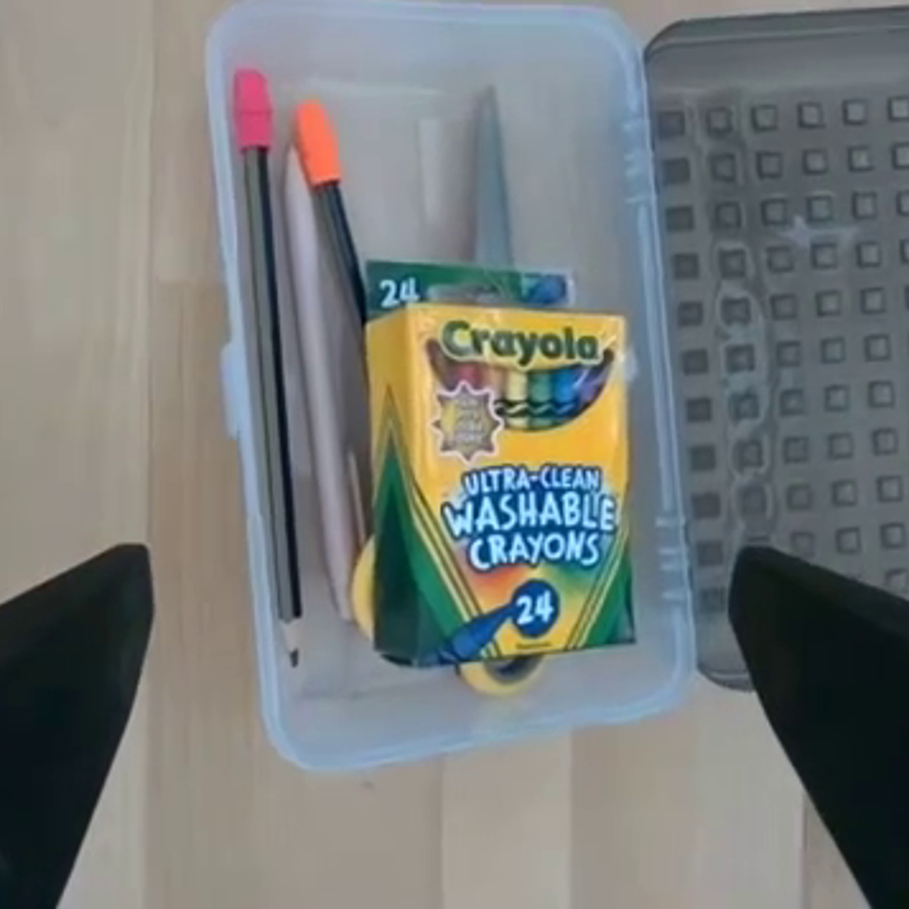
Ignoring left-right and up-down, how far ahead of the fingers along the tool axis is the crayon box seen at (495, 477), in cm? -> around 10.6 cm
Relative to my fingertips, how far to the side is the crayon box seen at (495, 477), in cm? -> right by 2.2 cm
